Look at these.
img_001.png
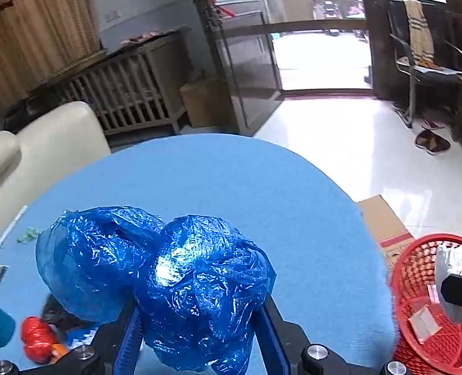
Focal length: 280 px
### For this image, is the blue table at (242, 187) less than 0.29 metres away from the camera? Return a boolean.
false

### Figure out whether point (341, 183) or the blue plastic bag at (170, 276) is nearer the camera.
the blue plastic bag at (170, 276)

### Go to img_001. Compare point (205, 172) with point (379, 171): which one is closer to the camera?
point (205, 172)

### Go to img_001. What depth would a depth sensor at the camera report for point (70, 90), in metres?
2.1 metres

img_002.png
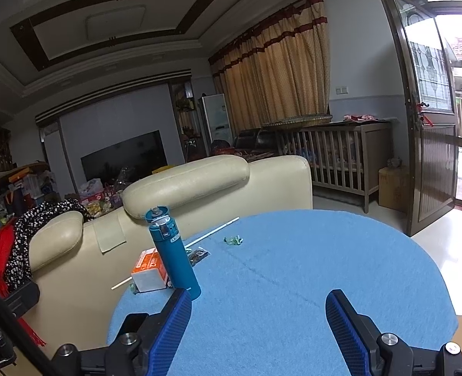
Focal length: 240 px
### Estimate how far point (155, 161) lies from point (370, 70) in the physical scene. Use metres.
4.0 metres

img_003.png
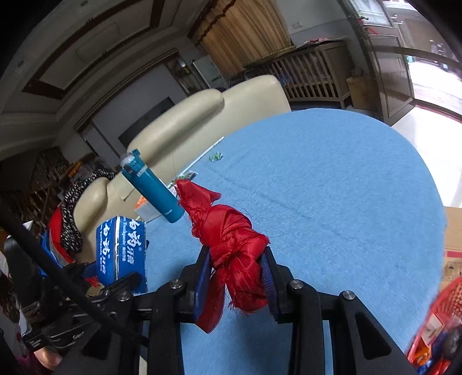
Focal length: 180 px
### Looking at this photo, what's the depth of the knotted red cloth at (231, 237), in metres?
0.1 metres

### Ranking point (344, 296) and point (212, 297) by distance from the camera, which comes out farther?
point (212, 297)

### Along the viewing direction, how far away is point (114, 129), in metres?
3.4 metres

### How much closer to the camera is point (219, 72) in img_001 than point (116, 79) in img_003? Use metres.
1.2 metres

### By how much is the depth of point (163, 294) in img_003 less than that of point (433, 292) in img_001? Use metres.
0.3 metres

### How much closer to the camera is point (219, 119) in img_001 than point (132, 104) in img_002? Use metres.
2.1 metres

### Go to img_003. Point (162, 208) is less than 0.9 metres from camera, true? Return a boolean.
true

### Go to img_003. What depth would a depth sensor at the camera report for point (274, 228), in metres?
0.3 metres

